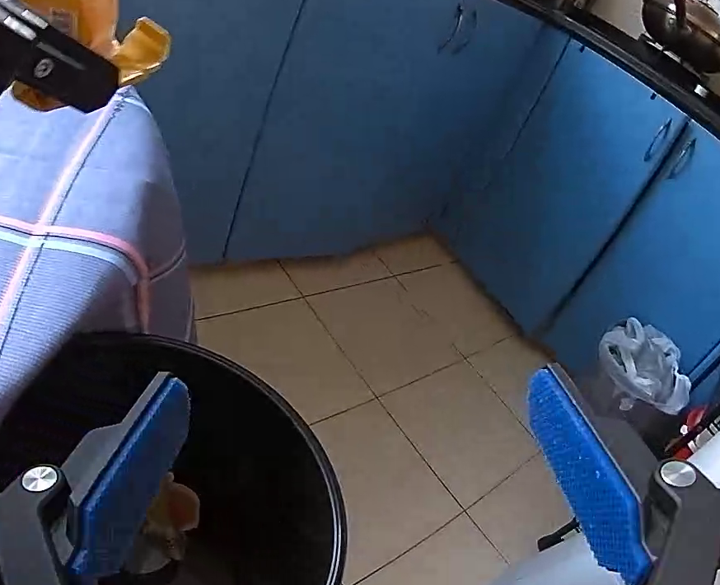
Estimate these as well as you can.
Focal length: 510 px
Which is closer to where the photo was taken from, point (285, 259) or point (362, 390)?
(A) point (285, 259)
(B) point (362, 390)
Answer:
B
Need to know how much deeper point (516, 33) is than point (673, 113).
(A) 240mm
(B) 152mm
(C) 597mm
(D) 379mm
Answer:
B
How much distance separates the camera from point (578, 76)?
(A) 2111mm
(B) 1087mm
Answer:
B
what is distance of point (574, 69) to the camera
(A) 1091mm
(B) 2345mm
Answer:
A
Find the depth of point (479, 168).
(A) 1378mm
(B) 643mm
Answer:
A
What is the direct line distance between point (574, 69) and point (479, 168)?
(A) 671mm
(B) 399mm
(C) 238mm
Answer:
B
